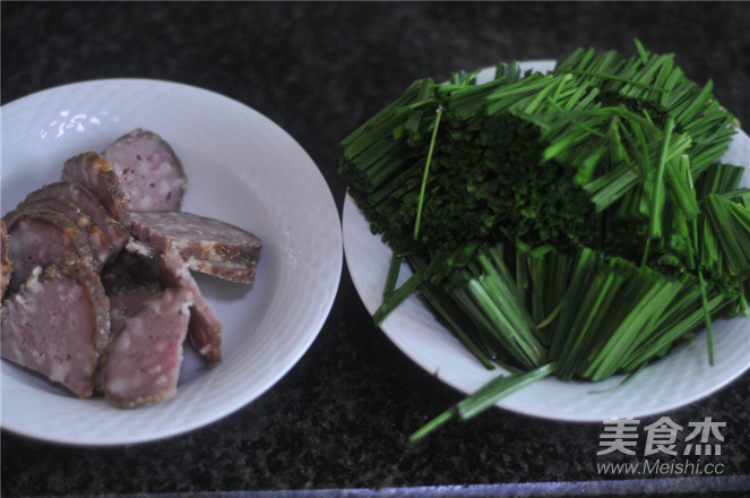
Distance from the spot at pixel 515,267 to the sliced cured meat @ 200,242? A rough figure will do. About 16 centimeters.
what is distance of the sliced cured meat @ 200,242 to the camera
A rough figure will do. Roughly 55 centimeters.
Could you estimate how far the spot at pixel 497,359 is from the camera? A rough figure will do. That's 53 centimeters.
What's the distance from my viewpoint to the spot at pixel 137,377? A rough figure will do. Its depth is about 51 centimeters.
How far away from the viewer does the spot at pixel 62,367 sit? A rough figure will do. It's 52 centimeters away.
